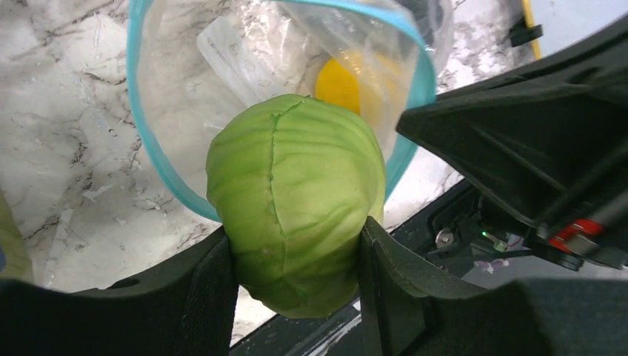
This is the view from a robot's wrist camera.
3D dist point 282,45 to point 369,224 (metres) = 0.190
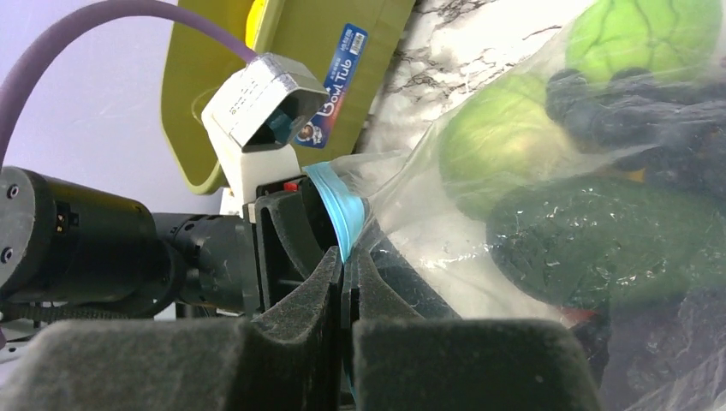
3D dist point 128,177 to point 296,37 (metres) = 0.544
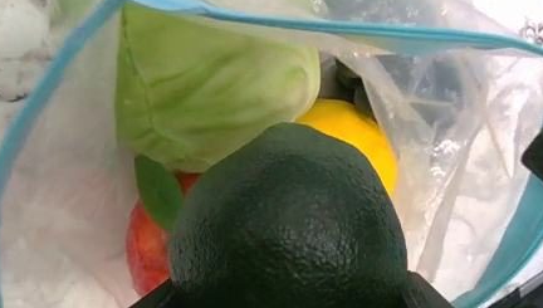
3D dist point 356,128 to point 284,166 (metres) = 0.125
